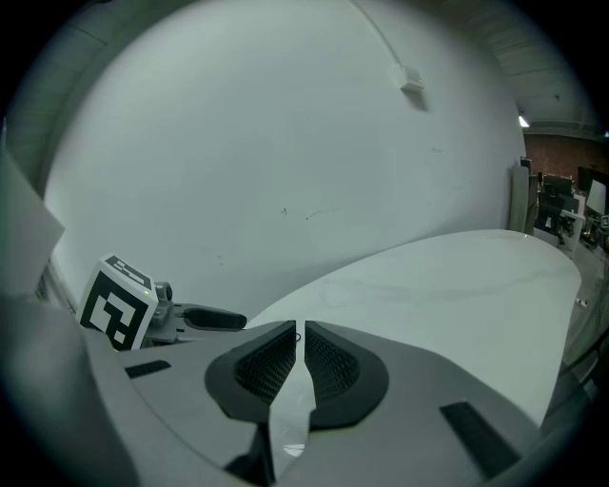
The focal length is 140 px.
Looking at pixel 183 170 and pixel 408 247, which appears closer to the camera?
pixel 183 170

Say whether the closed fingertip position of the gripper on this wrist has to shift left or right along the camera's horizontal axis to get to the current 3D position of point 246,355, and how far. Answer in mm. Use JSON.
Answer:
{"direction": "left", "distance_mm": 18}

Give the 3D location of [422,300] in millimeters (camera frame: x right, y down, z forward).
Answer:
(257, 104, 244)

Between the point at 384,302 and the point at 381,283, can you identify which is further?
the point at 381,283

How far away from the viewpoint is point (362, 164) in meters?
0.360

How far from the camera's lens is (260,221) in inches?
15.81

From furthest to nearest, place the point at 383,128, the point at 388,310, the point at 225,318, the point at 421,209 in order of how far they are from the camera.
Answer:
the point at 421,209, the point at 383,128, the point at 388,310, the point at 225,318

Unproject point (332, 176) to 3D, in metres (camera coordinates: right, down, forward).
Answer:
(0.089, -0.208, 0.370)

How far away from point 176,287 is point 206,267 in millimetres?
193

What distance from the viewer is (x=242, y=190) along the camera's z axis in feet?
1.204

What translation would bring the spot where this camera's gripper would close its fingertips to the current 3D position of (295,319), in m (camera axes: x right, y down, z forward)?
(-0.005, 0.101, 0.203)

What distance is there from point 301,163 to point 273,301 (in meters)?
0.453

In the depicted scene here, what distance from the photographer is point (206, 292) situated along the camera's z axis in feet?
1.549

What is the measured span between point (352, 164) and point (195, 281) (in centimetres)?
64.4

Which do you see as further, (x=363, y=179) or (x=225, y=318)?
(x=363, y=179)

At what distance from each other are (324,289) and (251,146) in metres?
0.432

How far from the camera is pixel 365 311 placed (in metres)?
0.274

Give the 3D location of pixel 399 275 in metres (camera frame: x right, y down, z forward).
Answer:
(0.259, 0.064, 0.334)

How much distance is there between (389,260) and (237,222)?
0.473m

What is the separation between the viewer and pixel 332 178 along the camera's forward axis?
37.2cm

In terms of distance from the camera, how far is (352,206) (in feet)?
1.328

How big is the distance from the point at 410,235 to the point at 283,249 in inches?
18.06

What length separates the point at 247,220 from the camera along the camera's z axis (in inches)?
15.67

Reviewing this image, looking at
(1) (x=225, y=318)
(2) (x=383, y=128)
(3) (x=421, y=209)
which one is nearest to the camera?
(1) (x=225, y=318)

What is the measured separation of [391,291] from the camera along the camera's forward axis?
29.7cm

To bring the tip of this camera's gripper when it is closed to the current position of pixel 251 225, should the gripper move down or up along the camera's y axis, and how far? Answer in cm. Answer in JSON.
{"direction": "up", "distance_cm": 12.7}

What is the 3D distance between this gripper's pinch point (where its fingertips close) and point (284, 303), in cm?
27.5
